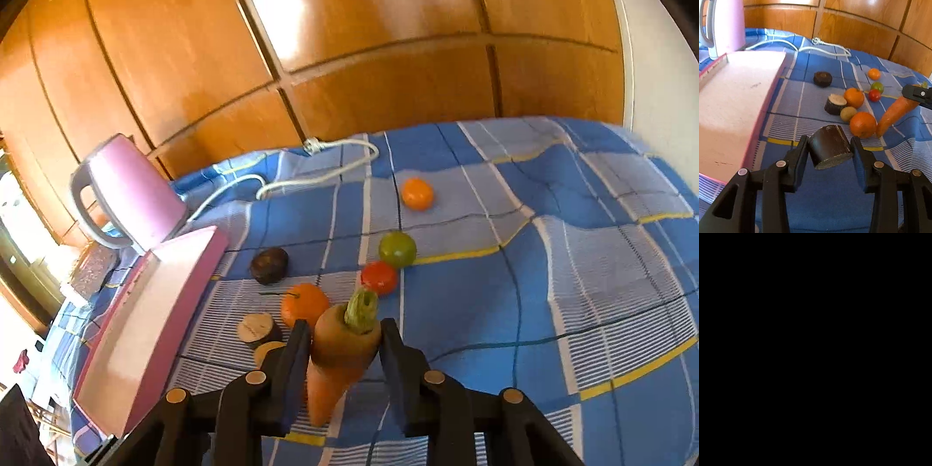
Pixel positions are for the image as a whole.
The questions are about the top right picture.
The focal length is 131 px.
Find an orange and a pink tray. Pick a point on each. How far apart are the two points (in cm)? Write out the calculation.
Orange: pixel (862, 124), depth: about 17.1 cm
Pink tray: pixel (724, 105), depth: about 16.5 cm
Offset across the image: about 22.0 cm
Depth offset = 17.1 - 16.5 = 0.6 cm
Total distance = sqrt(offset across the image^2 + depth offset^2) = sqrt(22.0^2 + 0.6^2) = 22.0 cm
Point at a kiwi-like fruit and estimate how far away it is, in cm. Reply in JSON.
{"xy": [847, 114], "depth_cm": 19.7}
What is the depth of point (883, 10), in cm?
42.6
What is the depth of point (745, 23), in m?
0.399
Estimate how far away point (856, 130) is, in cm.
17.3
